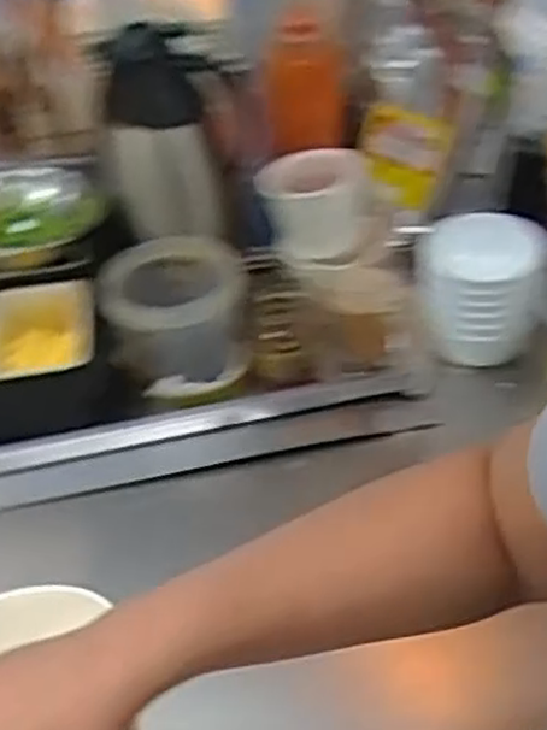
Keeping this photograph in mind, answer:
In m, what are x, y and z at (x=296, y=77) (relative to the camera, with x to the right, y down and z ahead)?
(0.024, -0.278, 0.891)

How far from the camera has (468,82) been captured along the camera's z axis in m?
0.867

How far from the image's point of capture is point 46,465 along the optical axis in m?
0.792

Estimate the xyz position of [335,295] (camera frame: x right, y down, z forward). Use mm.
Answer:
(57, -62, 816)

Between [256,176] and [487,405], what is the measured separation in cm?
32.6

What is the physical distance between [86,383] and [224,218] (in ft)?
0.800

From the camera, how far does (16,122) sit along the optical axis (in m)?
0.932

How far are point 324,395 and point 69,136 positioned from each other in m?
0.378

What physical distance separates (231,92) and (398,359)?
0.301 meters

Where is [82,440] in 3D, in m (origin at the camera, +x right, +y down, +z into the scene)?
(-0.168, 0.067, 0.796)

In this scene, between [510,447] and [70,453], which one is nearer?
[510,447]

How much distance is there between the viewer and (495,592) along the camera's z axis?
1.382ft

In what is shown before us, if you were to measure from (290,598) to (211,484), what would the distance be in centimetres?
40.2

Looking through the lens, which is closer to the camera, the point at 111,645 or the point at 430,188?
the point at 111,645

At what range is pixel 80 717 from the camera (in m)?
0.351

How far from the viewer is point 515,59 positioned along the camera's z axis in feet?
2.804

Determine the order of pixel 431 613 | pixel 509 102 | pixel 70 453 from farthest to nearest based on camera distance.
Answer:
1. pixel 509 102
2. pixel 70 453
3. pixel 431 613

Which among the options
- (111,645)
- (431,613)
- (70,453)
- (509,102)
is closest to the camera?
(111,645)

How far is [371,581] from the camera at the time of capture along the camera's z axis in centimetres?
39.8

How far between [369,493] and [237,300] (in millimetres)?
425

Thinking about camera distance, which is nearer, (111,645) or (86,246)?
(111,645)

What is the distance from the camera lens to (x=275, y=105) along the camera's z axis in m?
0.910

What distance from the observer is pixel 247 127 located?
91.7cm
